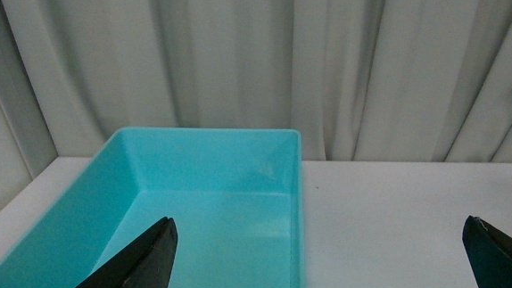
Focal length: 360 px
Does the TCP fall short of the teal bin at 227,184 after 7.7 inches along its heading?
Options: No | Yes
Yes

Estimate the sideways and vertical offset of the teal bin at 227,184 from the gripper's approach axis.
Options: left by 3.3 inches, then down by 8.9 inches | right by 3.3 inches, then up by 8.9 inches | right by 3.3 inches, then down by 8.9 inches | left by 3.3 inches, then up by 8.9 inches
left by 3.3 inches, then down by 8.9 inches

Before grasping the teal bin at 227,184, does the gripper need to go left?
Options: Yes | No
Yes

